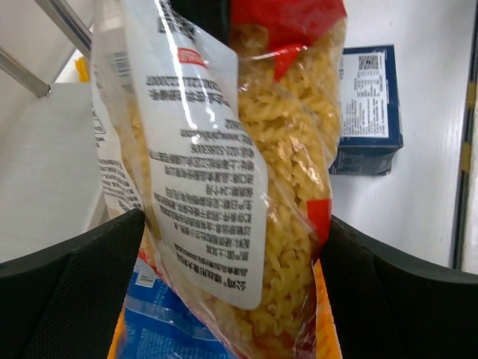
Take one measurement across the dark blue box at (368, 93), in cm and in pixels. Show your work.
Actual size ≈ 15.4 cm
Edges: (366, 174), (370, 47)
Apparent size = √((370 − 366)² + (174 − 47)²) = 127 px
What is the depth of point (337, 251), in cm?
11.6
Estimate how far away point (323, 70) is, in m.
0.128
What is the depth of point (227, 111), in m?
0.094
